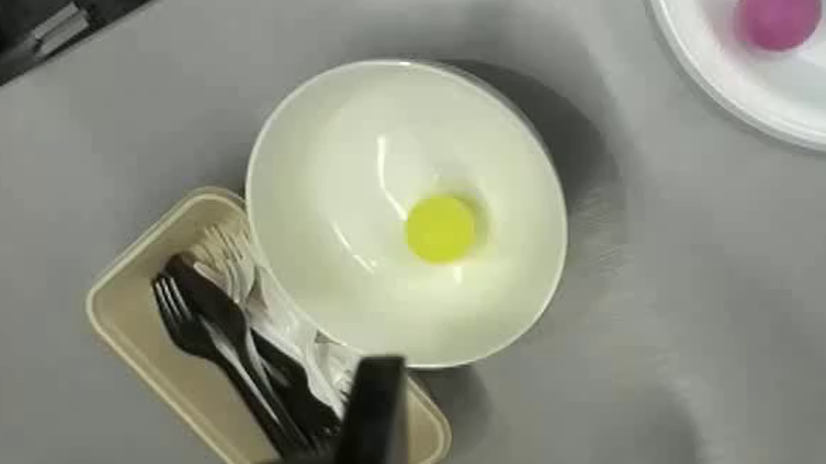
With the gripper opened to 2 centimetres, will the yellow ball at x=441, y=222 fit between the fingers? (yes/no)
no
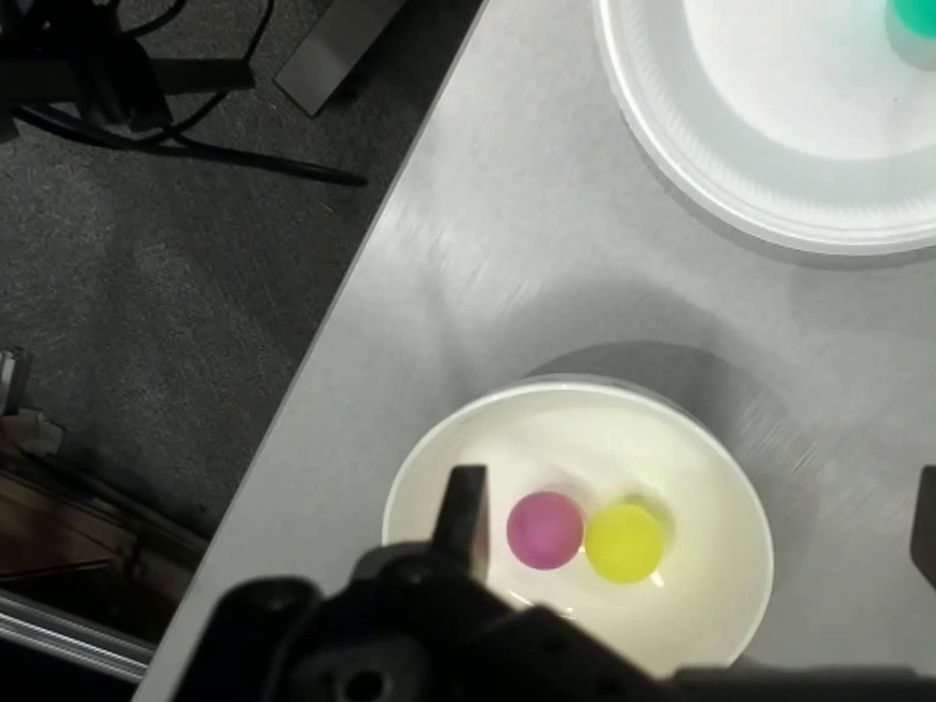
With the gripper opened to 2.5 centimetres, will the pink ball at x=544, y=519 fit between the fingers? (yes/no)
no
